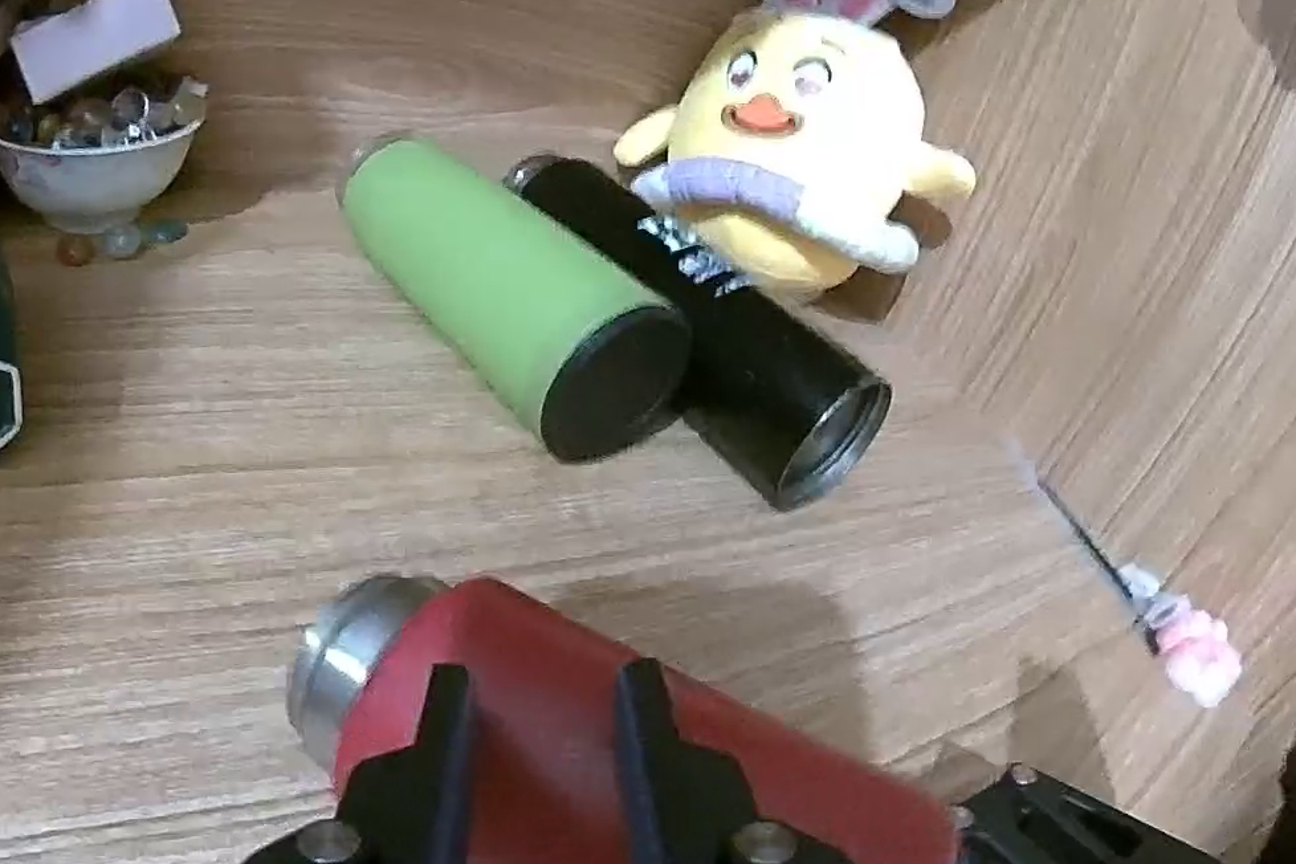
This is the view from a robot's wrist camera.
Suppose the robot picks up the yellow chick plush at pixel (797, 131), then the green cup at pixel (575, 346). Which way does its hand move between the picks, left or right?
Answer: Left
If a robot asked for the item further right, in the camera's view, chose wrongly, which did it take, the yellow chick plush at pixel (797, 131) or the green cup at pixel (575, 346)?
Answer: The green cup
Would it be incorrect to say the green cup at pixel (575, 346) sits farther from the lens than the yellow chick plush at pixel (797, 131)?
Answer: Yes
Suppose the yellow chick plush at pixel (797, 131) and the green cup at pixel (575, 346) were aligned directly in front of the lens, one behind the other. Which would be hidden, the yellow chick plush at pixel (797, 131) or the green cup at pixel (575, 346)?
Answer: The yellow chick plush
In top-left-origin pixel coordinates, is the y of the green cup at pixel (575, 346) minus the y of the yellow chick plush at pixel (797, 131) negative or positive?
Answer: Positive
